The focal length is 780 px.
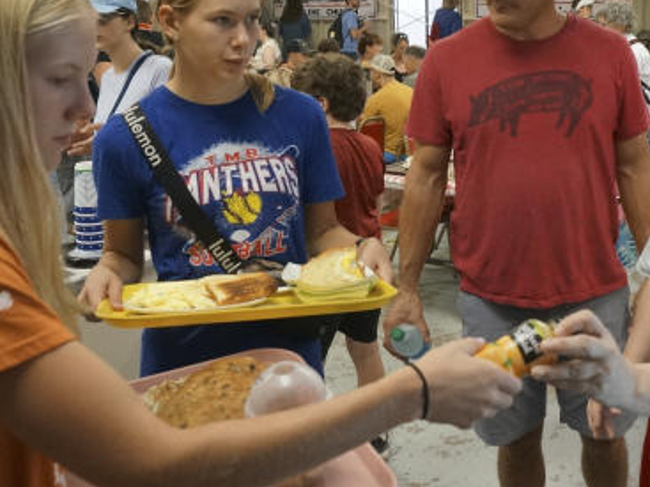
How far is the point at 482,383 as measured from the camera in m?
1.09

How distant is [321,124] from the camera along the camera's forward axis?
1.91 m

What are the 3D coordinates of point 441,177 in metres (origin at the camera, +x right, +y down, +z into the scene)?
(0.36, -0.20, 2.35)

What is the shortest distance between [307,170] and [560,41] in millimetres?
807

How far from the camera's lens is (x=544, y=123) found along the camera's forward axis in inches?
80.9

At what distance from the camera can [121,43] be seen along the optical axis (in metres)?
3.46

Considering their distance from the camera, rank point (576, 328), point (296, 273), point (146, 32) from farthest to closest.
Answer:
point (146, 32)
point (296, 273)
point (576, 328)

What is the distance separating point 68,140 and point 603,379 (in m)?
0.91

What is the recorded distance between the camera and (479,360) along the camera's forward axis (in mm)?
1097

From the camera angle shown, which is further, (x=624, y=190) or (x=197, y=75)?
(x=624, y=190)

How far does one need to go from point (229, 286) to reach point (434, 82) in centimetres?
95

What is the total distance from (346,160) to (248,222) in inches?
64.3

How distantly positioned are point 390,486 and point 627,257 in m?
2.43

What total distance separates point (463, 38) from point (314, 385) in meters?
1.36

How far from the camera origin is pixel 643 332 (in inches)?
65.1

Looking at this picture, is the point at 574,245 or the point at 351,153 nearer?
the point at 574,245

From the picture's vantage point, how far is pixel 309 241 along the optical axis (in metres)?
1.97

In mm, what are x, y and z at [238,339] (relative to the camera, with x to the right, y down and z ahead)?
(-192, 213, 1772)

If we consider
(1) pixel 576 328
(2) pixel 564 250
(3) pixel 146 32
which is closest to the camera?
(1) pixel 576 328

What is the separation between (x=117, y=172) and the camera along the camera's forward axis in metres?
1.78

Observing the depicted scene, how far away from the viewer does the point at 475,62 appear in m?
2.14

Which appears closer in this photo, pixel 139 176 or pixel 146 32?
pixel 139 176

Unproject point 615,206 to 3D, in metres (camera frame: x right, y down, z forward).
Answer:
(0.84, -0.11, 2.20)
